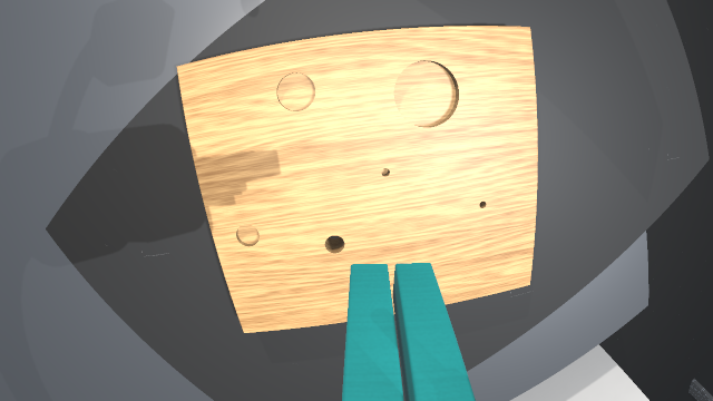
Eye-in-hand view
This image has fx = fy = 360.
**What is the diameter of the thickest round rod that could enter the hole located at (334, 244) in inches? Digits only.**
0.5

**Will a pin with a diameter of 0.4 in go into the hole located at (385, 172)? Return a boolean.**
false

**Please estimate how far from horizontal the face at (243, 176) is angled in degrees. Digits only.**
0

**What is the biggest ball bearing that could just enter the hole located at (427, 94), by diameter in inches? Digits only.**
1.5

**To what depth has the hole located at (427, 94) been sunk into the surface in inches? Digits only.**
0.2

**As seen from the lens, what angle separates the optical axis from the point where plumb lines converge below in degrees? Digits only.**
18

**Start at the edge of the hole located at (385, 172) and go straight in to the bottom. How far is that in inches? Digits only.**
0.2

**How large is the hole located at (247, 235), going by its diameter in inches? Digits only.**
0.6

